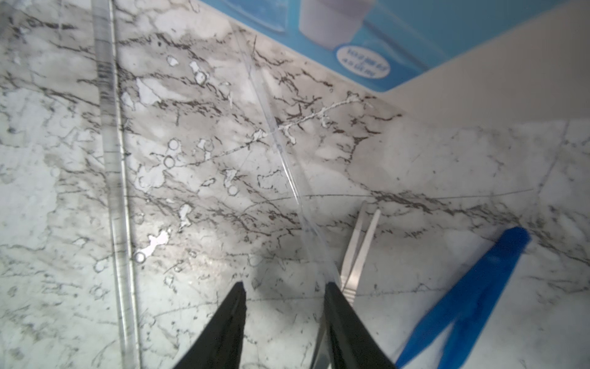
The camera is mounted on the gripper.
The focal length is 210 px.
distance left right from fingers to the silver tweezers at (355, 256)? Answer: My estimate is 3.7 cm to the right.
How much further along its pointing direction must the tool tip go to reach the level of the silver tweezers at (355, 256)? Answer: About 1.7 cm.
